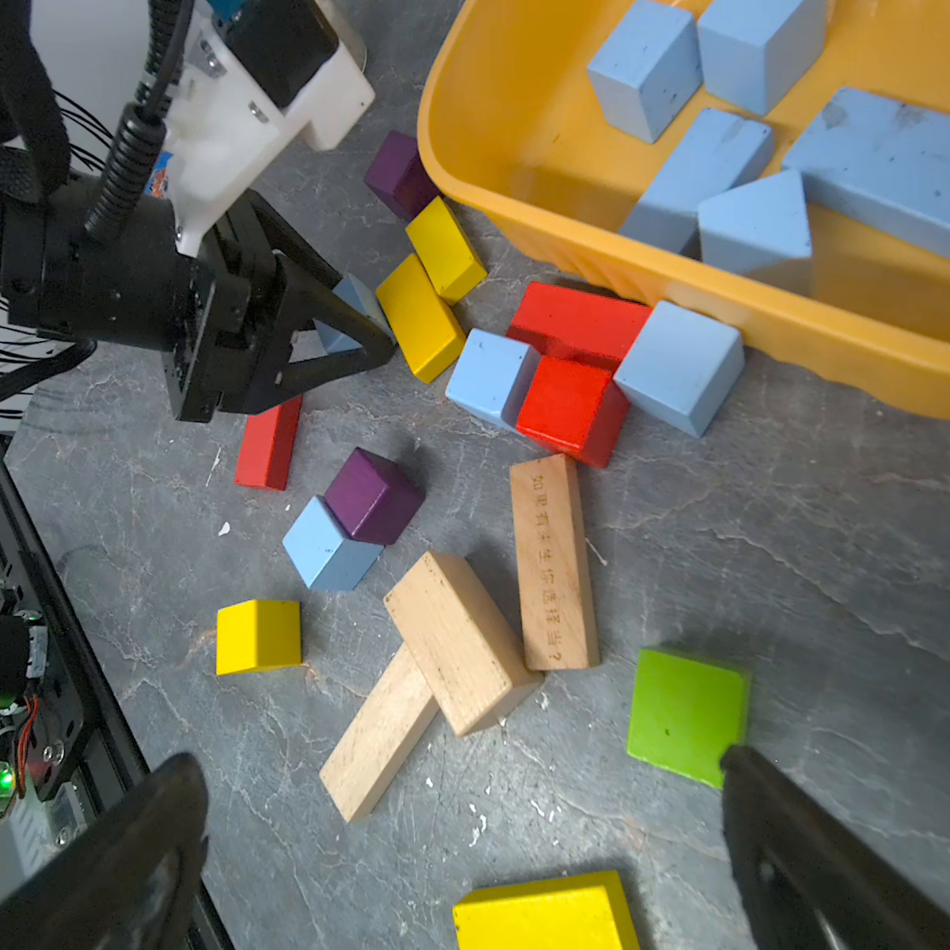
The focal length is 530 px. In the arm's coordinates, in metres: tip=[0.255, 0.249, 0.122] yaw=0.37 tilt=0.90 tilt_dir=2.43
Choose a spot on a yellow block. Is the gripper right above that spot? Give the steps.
Yellow block: at (549, 915)
Going straight down, the gripper lands at: (626, 713)
Gap right in the picture ≈ -0.027 m
Gap up in the picture ≈ -0.058 m
Picture right, in the arm's axes = (cos(yaw), sin(yaw)) = (cos(0.37), sin(0.37)) = (0.932, 0.362)
Picture up, in the arm's axes = (-sin(yaw), cos(yaw)) = (-0.362, 0.932)
Move = gap right * picture right + gap up * picture up = -0.027 * (0.932, 0.362) + (-0.058) * (-0.362, 0.932) = (-0.004, -0.064) m
New position = tip + move = (0.255, 0.249) + (-0.004, -0.064) = (0.251, 0.185) m
Distance to move = sqrt((-0.004)^2 + (-0.064)^2) = 0.064 m
Lined up (within 0.02 m)? 0.064 >= 0.02, so no
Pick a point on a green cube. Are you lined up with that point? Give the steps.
Green cube: at (691, 694)
Going straight down, the gripper lands at: (626, 713)
Gap right in the picture ≈ 0.027 m
Gap up in the picture ≈ 0.009 m
Picture right, in the arm's axes = (cos(yaw), sin(yaw)) = (cos(0.37), sin(0.37)) = (0.932, 0.362)
Picture up, in the arm's axes = (-sin(yaw), cos(yaw)) = (-0.362, 0.932)
Move = gap right * picture right + gap up * picture up = 0.027 * (0.932, 0.362) + 0.009 * (-0.362, 0.932) = (0.022, 0.018) m
New position = tip + move = (0.255, 0.249) + (0.022, 0.018) = (0.277, 0.267) m
Distance to move = sqrt(0.022^2 + 0.018^2) = 0.028 m
Lined up (within 0.02 m)? 0.028 >= 0.02, so no
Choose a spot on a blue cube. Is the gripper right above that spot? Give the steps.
Blue cube: at (685, 361)
Going straight down, the gripper lands at: (626, 713)
Gap right in the picture ≈ 0.037 m
Gap up in the picture ≈ 0.106 m
Picture right, in the arm's axes = (cos(yaw), sin(yaw)) = (cos(0.37), sin(0.37)) = (0.932, 0.362)
Picture up, in the arm's axes = (-sin(yaw), cos(yaw)) = (-0.362, 0.932)
Move = gap right * picture right + gap up * picture up = 0.037 * (0.932, 0.362) + 0.106 * (-0.362, 0.932) = (-0.004, 0.112) m
New position = tip + move = (0.255, 0.249) + (-0.004, 0.112) = (0.251, 0.361) m
Distance to move = sqrt((-0.004)^2 + 0.112^2) = 0.112 m
Lined up (within 0.02 m)? 0.112 >= 0.02, so no
